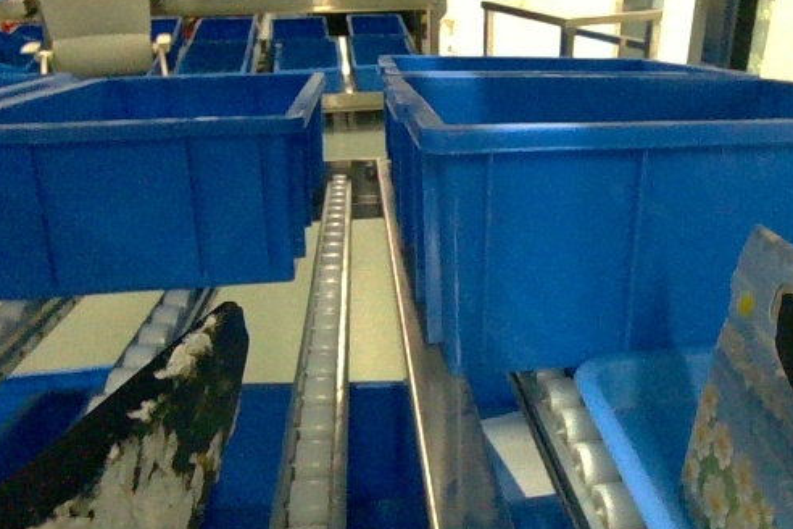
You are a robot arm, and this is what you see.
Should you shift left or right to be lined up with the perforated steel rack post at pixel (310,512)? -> It's left for the perforated steel rack post at pixel (310,512).
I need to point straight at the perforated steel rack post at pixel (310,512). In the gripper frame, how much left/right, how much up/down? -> The in-plane displacement from the gripper axis to the perforated steel rack post at pixel (310,512) amounts to 3.6 in to the left and 10.6 in down.
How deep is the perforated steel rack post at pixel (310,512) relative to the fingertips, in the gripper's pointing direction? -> About 5.2 in.
